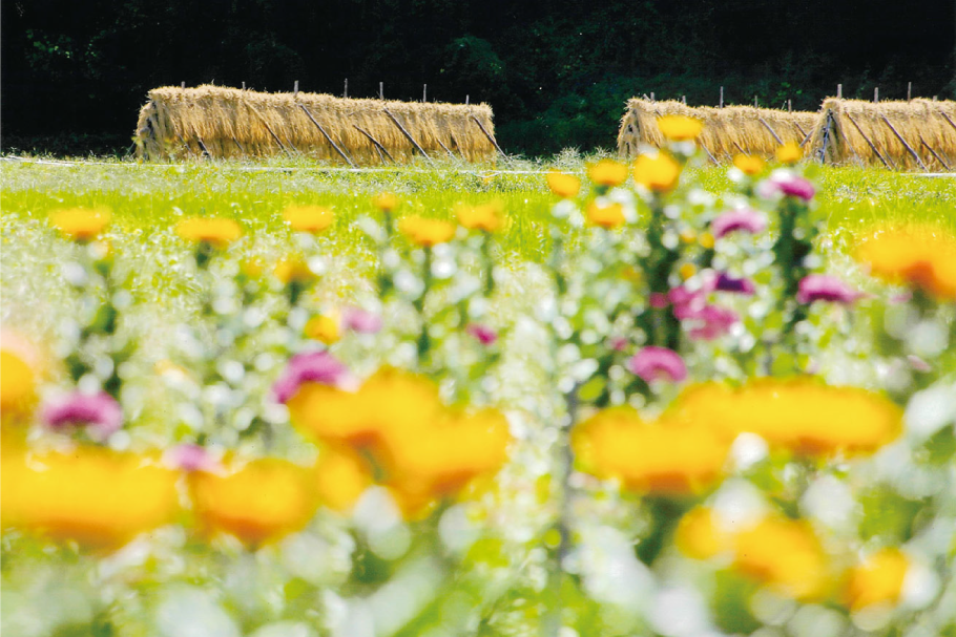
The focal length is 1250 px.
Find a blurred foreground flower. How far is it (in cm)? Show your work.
Location: (80, 223)
Endpoints: (49, 221), (108, 224)
Apparent size = √((108 − 49)² + (224 − 221)²) = 59 px
Actual size ≈ 6.5 cm
Depth = focal length × actual size / apparent size = 1250 × 6.5 / 59 = 137.7 cm
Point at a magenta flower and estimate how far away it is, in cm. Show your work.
Location: (311, 374)
Endpoints: (272, 385), (347, 367)
Apparent size = √((347 − 272)² + (385 − 367)²) = 77 px
Actual size ≈ 6.5 cm
Depth = focal length × actual size / apparent size = 1250 × 6.5 / 77 = 105.5 cm
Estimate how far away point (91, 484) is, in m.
0.771
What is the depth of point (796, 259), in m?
1.666
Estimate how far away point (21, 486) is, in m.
0.777
